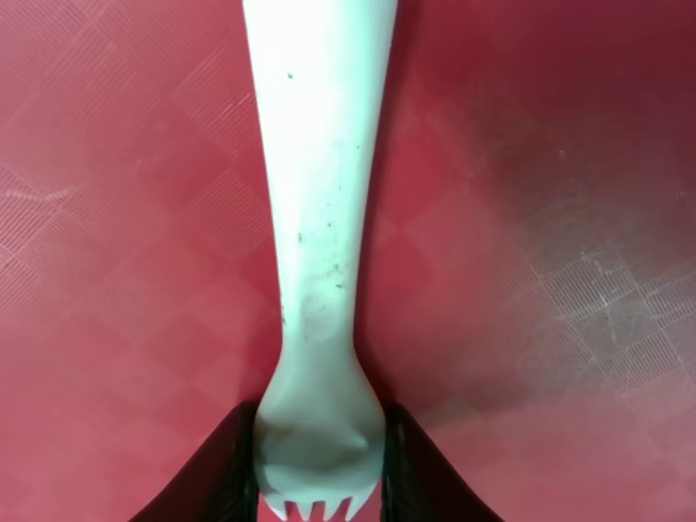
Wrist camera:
Between pixel x=672, y=445 and pixel x=255, y=326, the object deeper in the scene is pixel x=672, y=445.
Seen from the camera, of pixel x=312, y=311 and pixel x=582, y=451 the further one is pixel x=582, y=451.
Relative to the camera, pixel x=248, y=447 sits at a depth of eight centimetres.
The image puts pixel x=405, y=425 at a depth of eight centimetres.
The image puts pixel x=58, y=200 at a depth of seven centimetres.
distance from pixel x=312, y=311 to pixel x=672, y=445 is roughly ten centimetres
A string stretched from pixel x=248, y=447 to pixel x=582, y=451 would measure eight centimetres.
